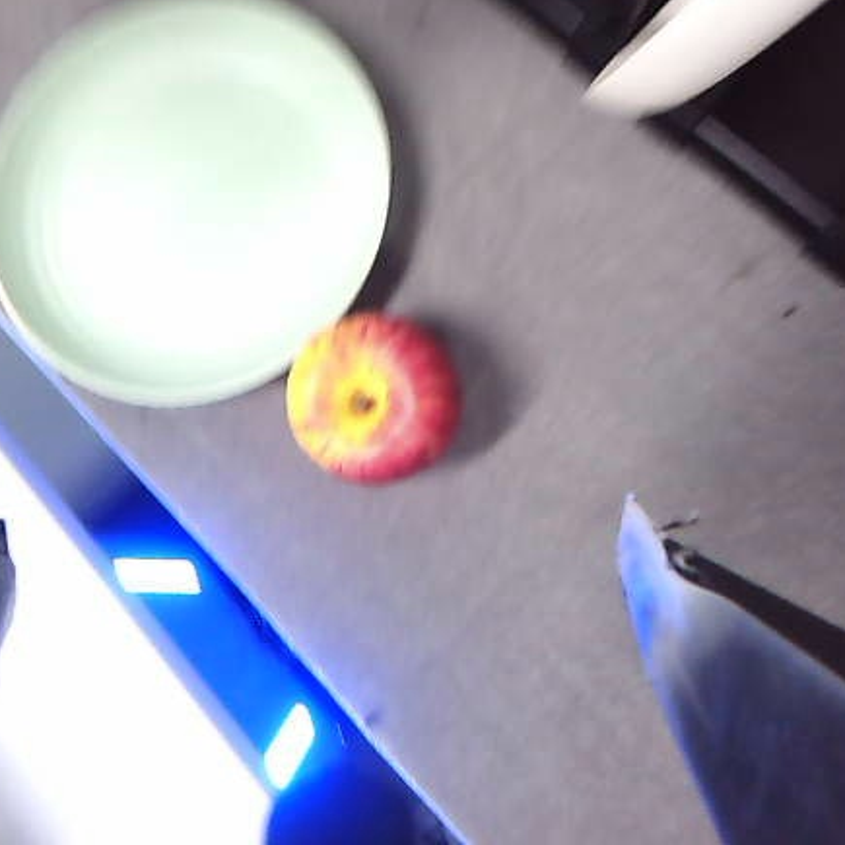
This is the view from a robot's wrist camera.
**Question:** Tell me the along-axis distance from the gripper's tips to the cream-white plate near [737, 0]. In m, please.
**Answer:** Around 0.154 metres.

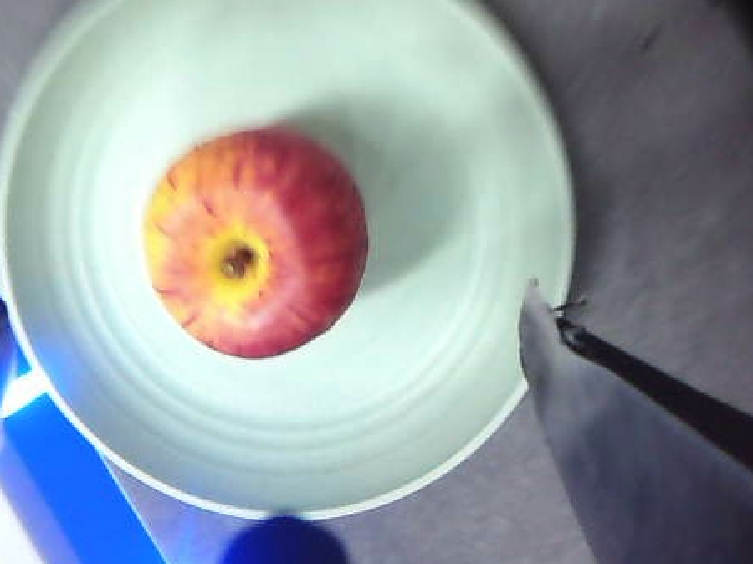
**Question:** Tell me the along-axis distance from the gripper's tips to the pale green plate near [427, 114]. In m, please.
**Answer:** Around 0.147 metres.

